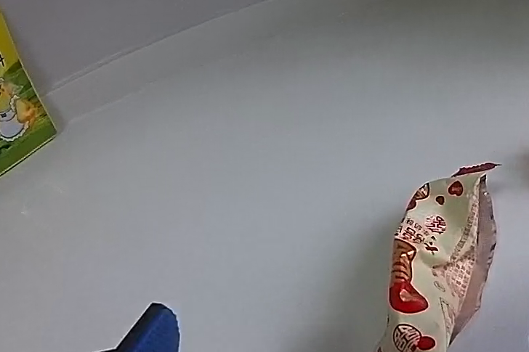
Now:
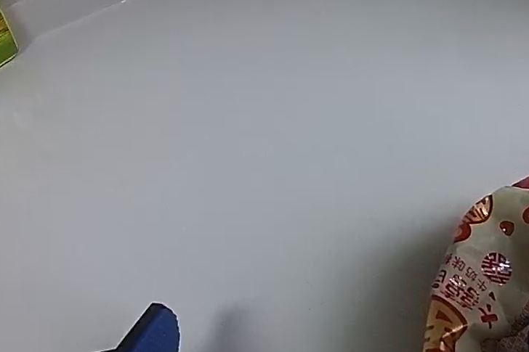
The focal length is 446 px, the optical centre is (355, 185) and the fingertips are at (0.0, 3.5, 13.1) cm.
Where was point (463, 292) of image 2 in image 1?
[414, 236]
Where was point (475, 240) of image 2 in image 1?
[419, 208]
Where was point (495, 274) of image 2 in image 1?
[435, 227]
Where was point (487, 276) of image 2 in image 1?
[430, 228]
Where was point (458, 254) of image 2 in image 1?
[408, 216]
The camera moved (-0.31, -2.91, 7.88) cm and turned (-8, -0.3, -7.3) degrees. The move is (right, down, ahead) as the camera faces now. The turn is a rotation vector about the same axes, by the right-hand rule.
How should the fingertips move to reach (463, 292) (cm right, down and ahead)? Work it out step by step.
Same point in image 1: (414, 236)
Lens distortion: small
Without the rotation = (414, 236) rotated by (8, 0.3, 7.3) degrees = (413, 181)
Parallax in y = 181 − 292 = -111 px
Pixels from centre = 181 − 185 = -4 px
Depth = (focal length × move down − pixels from centre × move ahead) / parallax = (446 × (-2.91) − (-4) × 7.88) / (-111) = (-1297.86 − (-31.52)) / (-111) = -1266.34 / (-111) = 11.4 cm
Right of the camera ≈ 2.9 cm
Down from the camera ≈ 2.8 cm
Offset = (right, down, depth) − fingertips = (2.9, 2.8, 11.4) − (0.0, 3.5, 13.1) = (2.9, -0.7, -1.7) cm
Is that point where the fingertips would close? maybe
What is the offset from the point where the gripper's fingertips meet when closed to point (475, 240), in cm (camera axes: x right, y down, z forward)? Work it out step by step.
Same point in image 1: (419, 208)
Lens distortion: small
Without the rotation = (419, 208) rotated by (8, 0.3, 7.3) degrees = (422, 154)
Parallax in y = 154 − 240 = -86 px
Pixels from centre = 154 − 185 = -31 px
Depth = (focal length × move down − pixels from centre × move ahead) / parallax = (446 × (-2.91) − (-31) × 7.88) / (-86) = (-1297.86 − (-244.28)) / (-86) = -1053.58 / (-86) = 12.3 cm
Right of the camera = (x − centre x) × depth / focal length = (475 − 355) × 12.3 / 446 = 3.3 cm
Down from the camera = (y − centre y) × depth / focal length = (240 − 185) × 12.3 / 446 = 1.5 cm
Offset = (right, down, depth) − fingertips = (3.3, 1.5, 12.3) − (0.0, 3.5, 13.1) = (3.3, -2.0, -0.8) cm
Is that point where the fingertips would close? no
